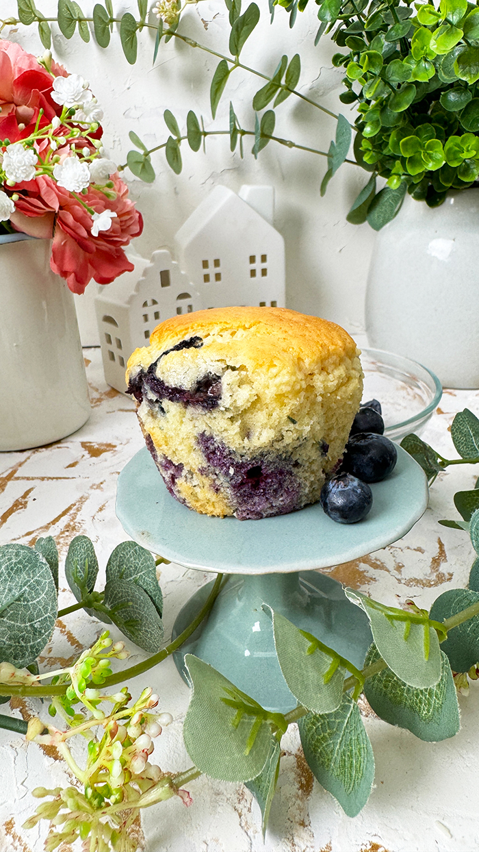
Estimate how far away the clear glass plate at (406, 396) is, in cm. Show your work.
Edge pixels: (399, 355), (399, 444)
Actual size ≈ 3.7 cm
Size in the image = 444 − 355 = 89 px
Focal length ≈ 1120 px
Distance from the camera = focal length × actual size / size in the image = 1120 × 3.7 / 89 = 46.6 cm
